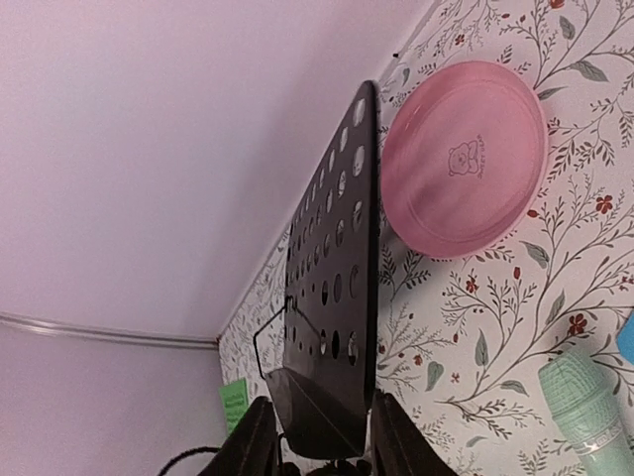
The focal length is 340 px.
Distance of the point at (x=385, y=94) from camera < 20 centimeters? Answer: Nope.
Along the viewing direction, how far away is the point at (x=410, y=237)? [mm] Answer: About 329 millimeters.
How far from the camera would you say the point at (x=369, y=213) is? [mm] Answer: About 196 millimeters.
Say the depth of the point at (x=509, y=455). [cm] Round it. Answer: About 21 centimeters.
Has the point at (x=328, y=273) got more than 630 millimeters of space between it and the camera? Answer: Nope.
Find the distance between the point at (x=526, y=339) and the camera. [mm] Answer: About 226 millimeters.
